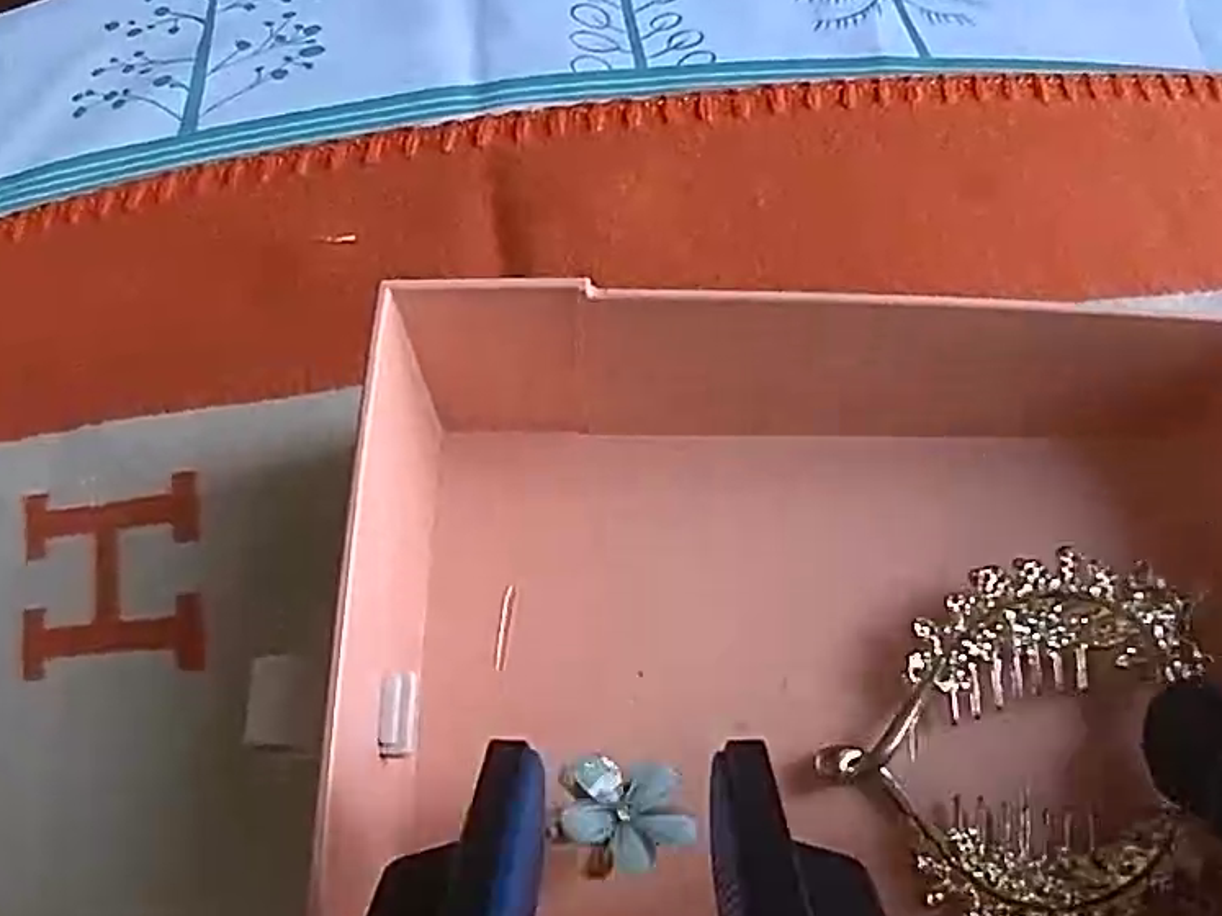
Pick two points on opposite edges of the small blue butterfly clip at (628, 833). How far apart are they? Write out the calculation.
Physical size ≈ 1.8 cm
Edges: (628, 769), (628, 871)
Size in the image = 871 − 769 = 102 px
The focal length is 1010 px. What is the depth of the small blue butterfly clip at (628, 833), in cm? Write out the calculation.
Depth = focal length × physical size ÷ size in the image = 1010 × 1.8 ÷ 102 = 17.8 cm
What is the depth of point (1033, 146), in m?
0.244
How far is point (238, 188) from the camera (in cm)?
24.0
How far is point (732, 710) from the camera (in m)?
0.180
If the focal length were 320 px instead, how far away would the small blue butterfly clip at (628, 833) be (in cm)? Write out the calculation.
Depth = focal length × physical size ÷ size in the image = 320 × 1.8 ÷ 102 = 5.6 cm
